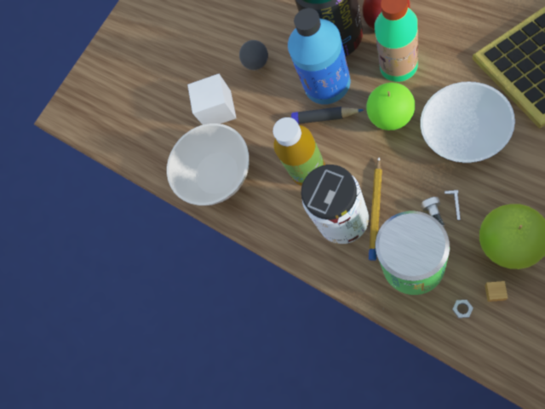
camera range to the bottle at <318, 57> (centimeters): 63
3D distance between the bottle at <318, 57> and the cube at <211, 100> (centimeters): 17
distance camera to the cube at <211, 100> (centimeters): 73
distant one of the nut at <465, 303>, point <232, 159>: point <232, 159>
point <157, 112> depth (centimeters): 81
